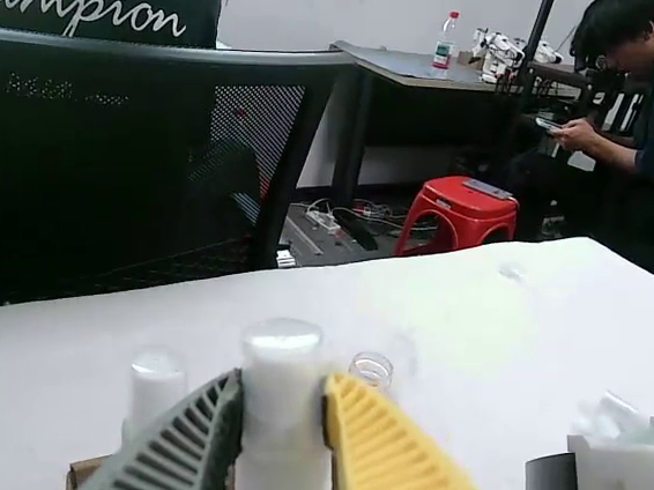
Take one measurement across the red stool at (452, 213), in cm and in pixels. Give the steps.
Real span ≈ 37.9 cm
Opposite edges: (406, 220), (517, 204)
Apparent span = √((517 − 406)² + (220 − 204)²) = 112 px
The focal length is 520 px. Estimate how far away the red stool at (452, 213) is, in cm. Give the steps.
Distance from the camera = focal length × real span / apparent span = 520 × 37.9 / 112 = 176.0 cm
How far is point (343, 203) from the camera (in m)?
2.433
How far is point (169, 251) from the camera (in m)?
0.710
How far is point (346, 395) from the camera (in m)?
0.121
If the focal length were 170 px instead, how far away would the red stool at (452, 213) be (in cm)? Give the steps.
Distance from the camera = focal length × real span / apparent span = 170 × 37.9 / 112 = 57.5 cm
